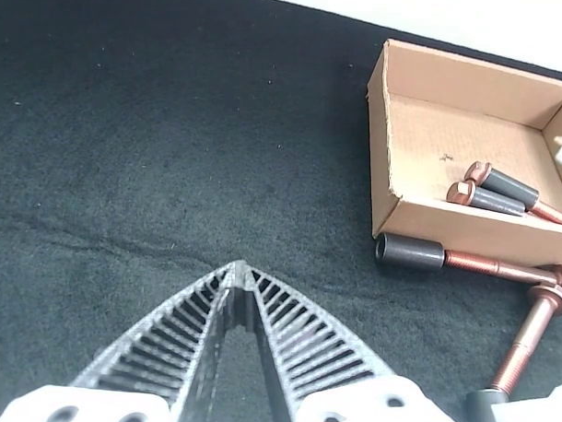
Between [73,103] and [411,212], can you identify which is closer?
[411,212]

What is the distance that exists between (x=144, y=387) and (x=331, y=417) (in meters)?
0.037

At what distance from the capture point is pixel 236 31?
320 mm

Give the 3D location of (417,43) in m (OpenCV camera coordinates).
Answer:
(0.125, -0.153, 0.383)

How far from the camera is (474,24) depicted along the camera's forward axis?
1.329 feet

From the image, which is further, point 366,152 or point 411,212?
point 366,152

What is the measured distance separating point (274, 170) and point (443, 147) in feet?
0.404

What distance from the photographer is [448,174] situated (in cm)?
27.1

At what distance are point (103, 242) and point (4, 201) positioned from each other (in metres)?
0.054

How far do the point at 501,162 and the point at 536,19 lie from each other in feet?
0.687

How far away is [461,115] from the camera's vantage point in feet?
1.013

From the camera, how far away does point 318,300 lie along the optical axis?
0.202m

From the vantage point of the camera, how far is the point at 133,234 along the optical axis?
0.675ft

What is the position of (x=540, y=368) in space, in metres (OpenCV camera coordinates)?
(0.124, 0.075, 0.199)

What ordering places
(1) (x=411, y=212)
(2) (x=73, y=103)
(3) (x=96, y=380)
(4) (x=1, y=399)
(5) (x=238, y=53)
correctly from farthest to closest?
(5) (x=238, y=53), (2) (x=73, y=103), (1) (x=411, y=212), (4) (x=1, y=399), (3) (x=96, y=380)

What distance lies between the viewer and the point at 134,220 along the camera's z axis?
0.690 ft

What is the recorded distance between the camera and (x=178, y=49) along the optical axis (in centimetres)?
29.6

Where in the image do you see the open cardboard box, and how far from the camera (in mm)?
(421,205), 201 mm

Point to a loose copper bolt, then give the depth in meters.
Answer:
(528, 335), 0.200 meters
